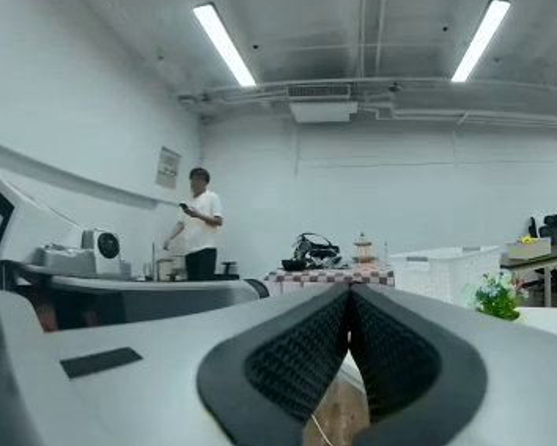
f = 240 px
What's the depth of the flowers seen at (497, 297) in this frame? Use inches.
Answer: 14.4 inches.
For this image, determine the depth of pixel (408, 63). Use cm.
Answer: 263.3 centimetres.
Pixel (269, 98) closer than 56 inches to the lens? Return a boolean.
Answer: False
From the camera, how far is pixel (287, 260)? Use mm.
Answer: 2091 millimetres.
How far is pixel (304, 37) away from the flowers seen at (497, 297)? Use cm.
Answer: 315.9 centimetres.
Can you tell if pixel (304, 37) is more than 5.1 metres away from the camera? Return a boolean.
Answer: False
